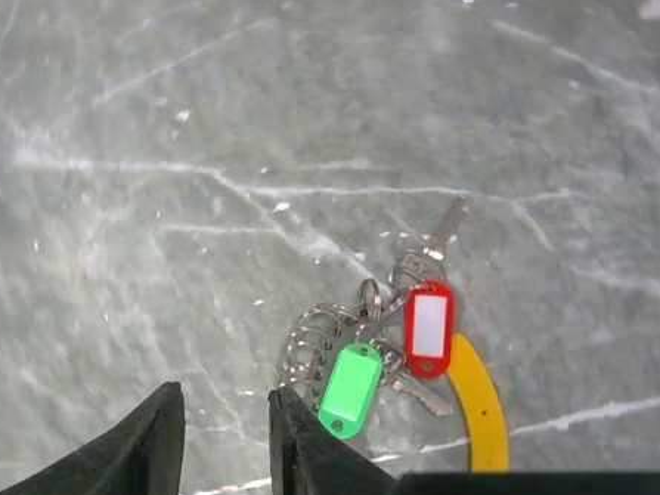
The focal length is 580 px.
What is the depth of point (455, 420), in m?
0.29
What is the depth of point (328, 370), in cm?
29.4
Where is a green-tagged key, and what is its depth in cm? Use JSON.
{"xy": [347, 396], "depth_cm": 28.8}
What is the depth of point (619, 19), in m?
0.26
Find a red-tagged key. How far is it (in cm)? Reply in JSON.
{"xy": [430, 312], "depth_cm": 27.7}
